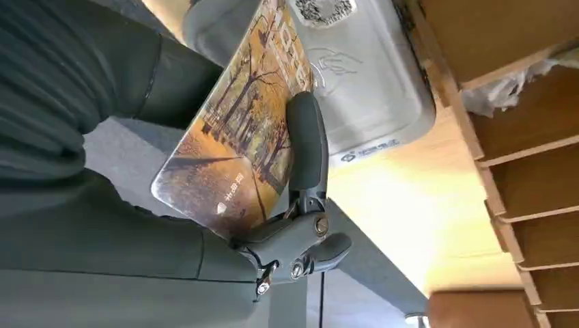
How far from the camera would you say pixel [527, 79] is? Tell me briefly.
Approximately 102 millimetres.
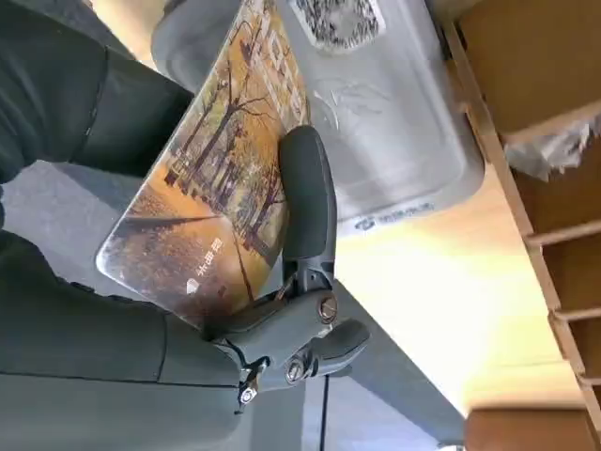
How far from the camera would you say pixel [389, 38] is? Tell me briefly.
Approximately 126 millimetres.
